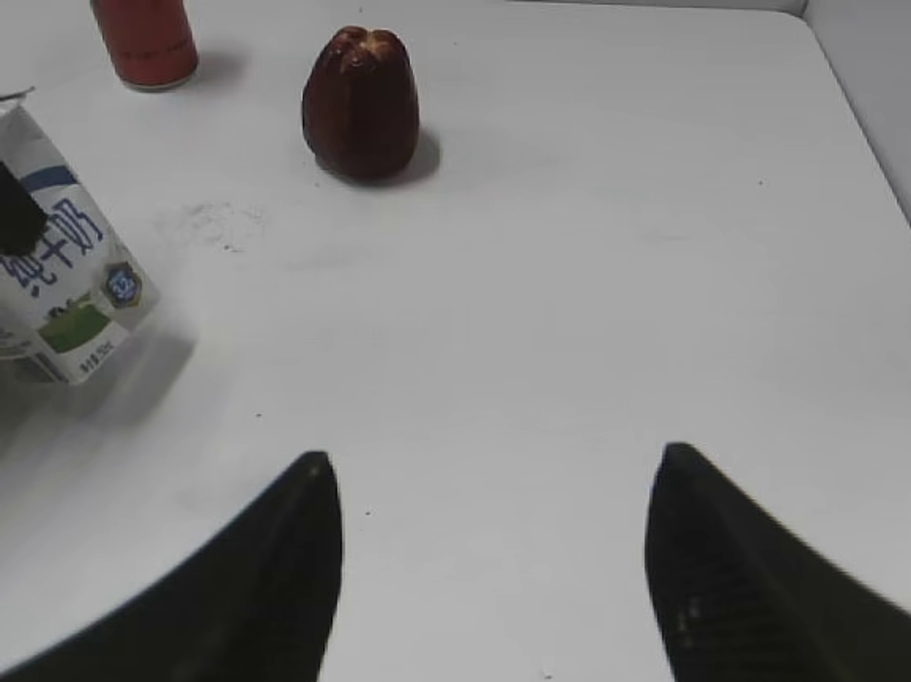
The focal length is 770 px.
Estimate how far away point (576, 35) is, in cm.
59.2
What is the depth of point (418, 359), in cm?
39.2
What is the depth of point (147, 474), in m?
0.357
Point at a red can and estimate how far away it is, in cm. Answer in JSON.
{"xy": [147, 38], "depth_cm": 52.0}
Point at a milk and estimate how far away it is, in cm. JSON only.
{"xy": [63, 268], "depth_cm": 32.9}
